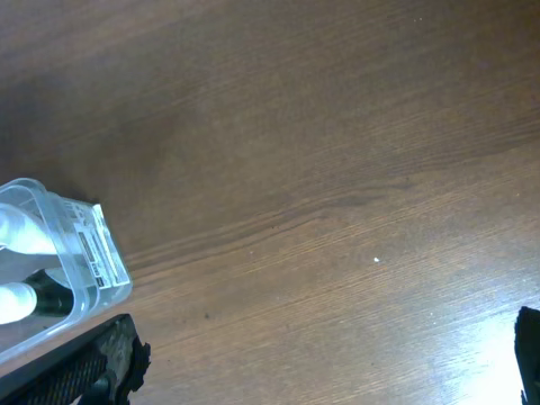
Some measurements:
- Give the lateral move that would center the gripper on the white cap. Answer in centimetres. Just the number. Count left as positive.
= 23.7
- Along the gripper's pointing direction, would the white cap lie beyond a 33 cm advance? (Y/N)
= N
